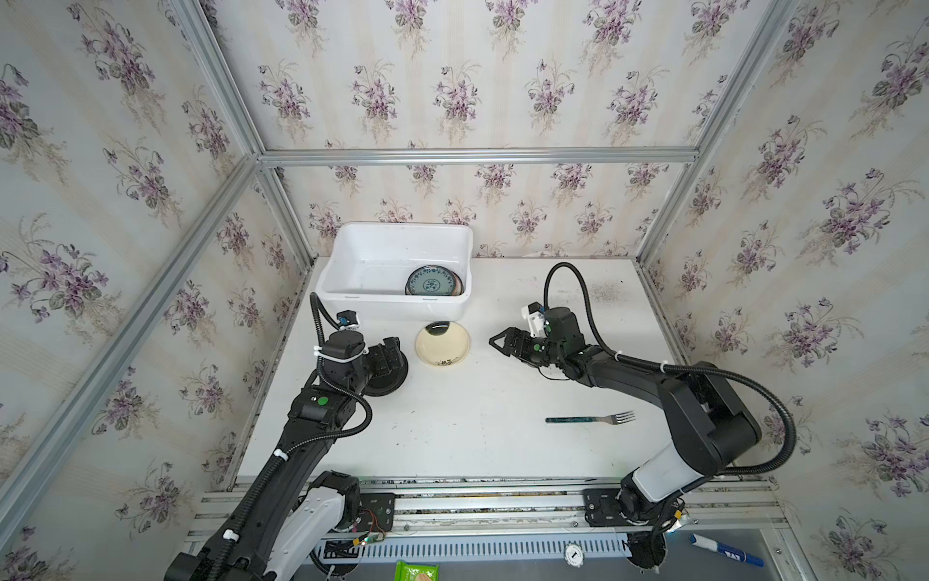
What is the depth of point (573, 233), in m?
1.232
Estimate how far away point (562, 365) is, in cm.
71.0
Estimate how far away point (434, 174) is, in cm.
108.3
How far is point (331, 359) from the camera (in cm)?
57.5
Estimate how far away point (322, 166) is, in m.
1.064
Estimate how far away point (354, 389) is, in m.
0.613
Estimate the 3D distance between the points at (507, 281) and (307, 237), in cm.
69.7
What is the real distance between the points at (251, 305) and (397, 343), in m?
0.469
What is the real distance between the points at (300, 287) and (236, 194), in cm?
42.8
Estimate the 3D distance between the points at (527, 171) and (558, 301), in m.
0.417
